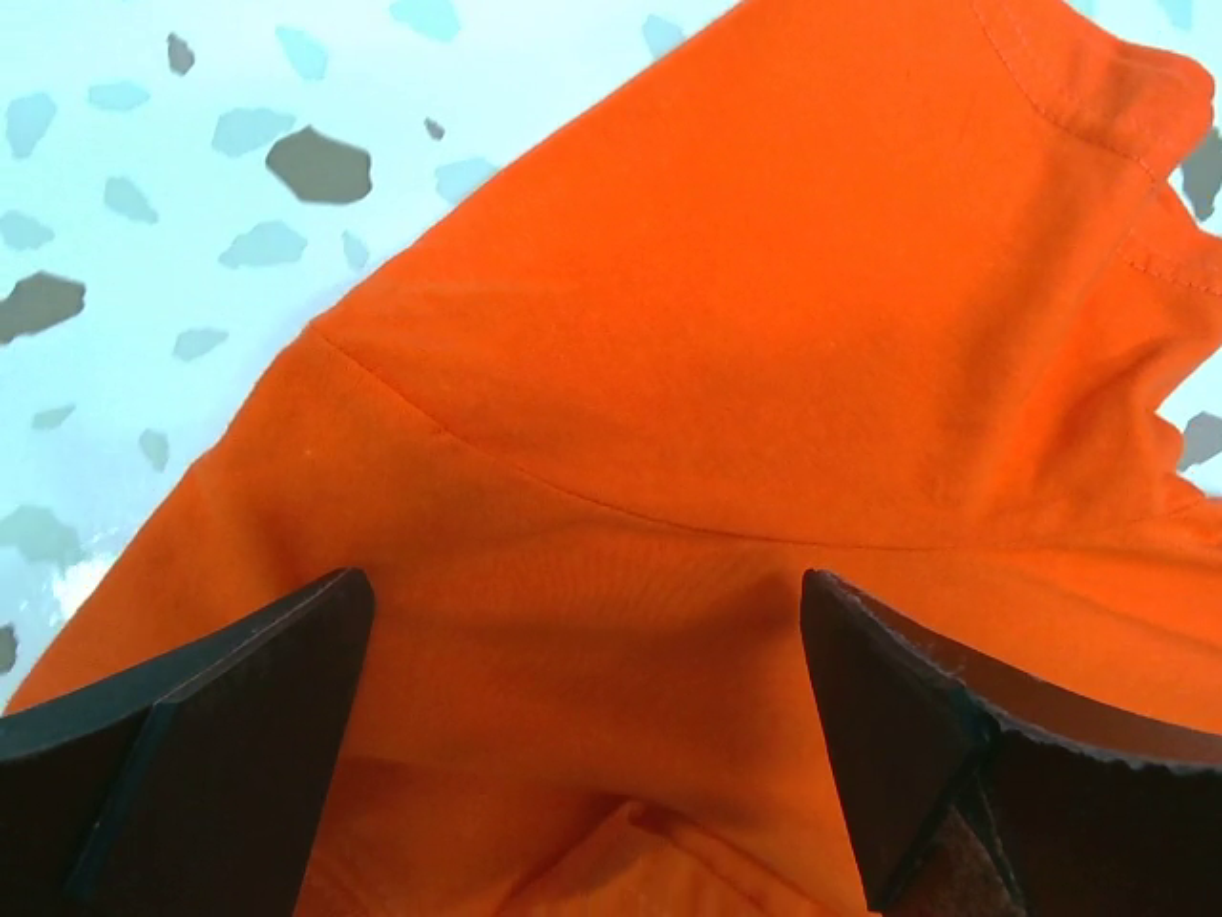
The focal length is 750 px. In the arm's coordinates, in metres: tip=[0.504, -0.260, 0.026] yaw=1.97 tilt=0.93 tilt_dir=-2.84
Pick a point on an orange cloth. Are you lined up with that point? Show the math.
Orange cloth: pixel (850, 300)
Going straight down, the gripper lands at: (580, 586)
Offset right in the image: about 0.061 m
Offset up in the image: about 0.063 m
Image right, in the arm's axes = (cos(yaw), sin(yaw)) = (cos(1.97), sin(1.97)) = (-0.389, 0.921)
Image up, in the arm's axes = (-sin(yaw), cos(yaw)) = (-0.921, -0.389)
Move = offset right * image right + offset up * image up = 0.061 * (-0.389, 0.921) + 0.063 * (-0.921, -0.389) = (-0.082, 0.032) m
Goal = tip + move = (0.504, -0.260) + (-0.082, 0.032) = (0.422, -0.228) m
Length of the move = sqrt((-0.082)^2 + 0.032^2) = 0.088 m
Lined up (within 0.02 m)? 0.088 >= 0.02, so no
